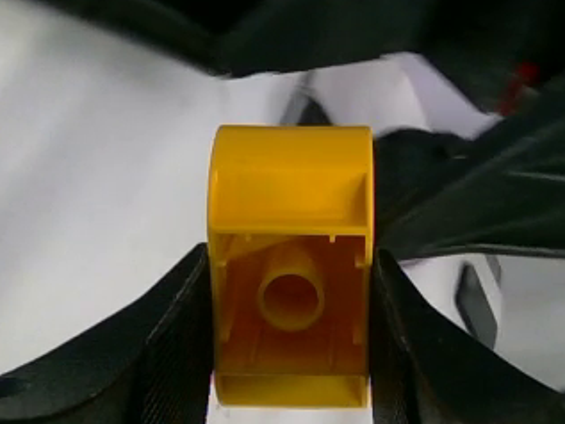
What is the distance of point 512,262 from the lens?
1.158m

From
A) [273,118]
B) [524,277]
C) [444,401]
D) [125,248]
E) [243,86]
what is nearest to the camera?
[444,401]

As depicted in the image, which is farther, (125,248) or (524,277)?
(524,277)

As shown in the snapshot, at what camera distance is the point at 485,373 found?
8.3 centimetres

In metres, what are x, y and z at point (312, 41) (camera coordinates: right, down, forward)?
(0.009, -0.050, 0.204)

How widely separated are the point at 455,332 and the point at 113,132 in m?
0.366

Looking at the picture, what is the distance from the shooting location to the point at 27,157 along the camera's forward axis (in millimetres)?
381

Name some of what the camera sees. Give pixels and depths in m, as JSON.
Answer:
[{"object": "yellow lego", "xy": [289, 262], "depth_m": 0.131}]

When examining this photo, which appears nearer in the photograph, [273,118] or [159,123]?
[159,123]

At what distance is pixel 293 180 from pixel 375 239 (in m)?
0.029

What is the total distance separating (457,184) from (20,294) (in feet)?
0.941

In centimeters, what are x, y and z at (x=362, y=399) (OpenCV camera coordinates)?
(1.6, 3.8, 14.2)

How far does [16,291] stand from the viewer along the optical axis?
0.369 metres

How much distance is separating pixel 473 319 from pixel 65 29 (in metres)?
0.713

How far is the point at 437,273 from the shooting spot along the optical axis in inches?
35.14

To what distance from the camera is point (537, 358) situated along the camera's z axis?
135.4 cm

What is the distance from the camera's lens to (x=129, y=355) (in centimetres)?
9.1

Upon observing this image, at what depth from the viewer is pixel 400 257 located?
0.156 metres
